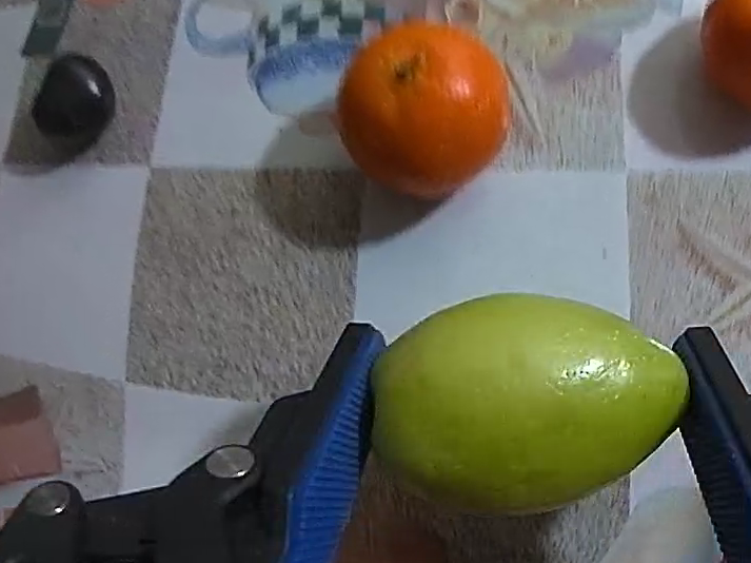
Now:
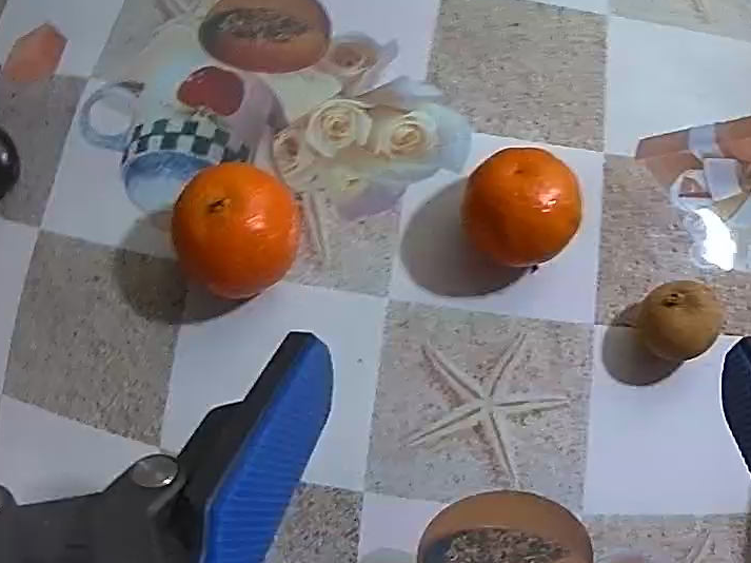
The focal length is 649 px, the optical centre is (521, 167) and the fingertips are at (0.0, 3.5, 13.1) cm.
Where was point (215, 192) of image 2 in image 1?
[399, 55]
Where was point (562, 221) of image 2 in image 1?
out of view
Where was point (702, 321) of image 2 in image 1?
out of view
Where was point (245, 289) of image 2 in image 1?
[449, 180]
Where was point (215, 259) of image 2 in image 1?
[411, 143]
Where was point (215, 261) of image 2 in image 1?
[411, 146]
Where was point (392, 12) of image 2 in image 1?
out of view
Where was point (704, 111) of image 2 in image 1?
out of view
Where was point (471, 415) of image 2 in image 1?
[747, 300]
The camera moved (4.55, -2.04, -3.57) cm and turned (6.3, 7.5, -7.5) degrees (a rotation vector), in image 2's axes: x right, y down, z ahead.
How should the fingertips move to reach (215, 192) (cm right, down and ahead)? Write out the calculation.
In image 1: (399, 55)
Lens distortion: too large to triangulate
Depth ≈ 17.0 cm
Right of the camera ≈ -8.7 cm
Down from the camera ≈ 0.7 cm
From the fingertips = (right, down, depth) − fingertips = (-8.7, 0.7, 17.0) − (0.0, 3.5, 13.1) = (-8.7, -2.8, 3.9) cm
Between the fingers? no
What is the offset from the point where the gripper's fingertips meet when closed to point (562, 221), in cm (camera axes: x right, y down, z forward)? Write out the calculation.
In image 1: out of view, so can't triangulate
Depth ≈ 18.8 cm
Right of the camera = (x − centre x) × depth / focal length = (562 − 521) × 18.8 / 649 = 1.2 cm
Down from the camera = (y − centre y) × depth / focal length = (221 − 167) × 18.8 / 649 = 1.6 cm
From the fingertips = (right, down, depth) − fingertips = (1.2, 1.6, 18.8) − (0.0, 3.5, 13.1) = (1.2, -1.9, 5.7) cm
Between the fingers? no
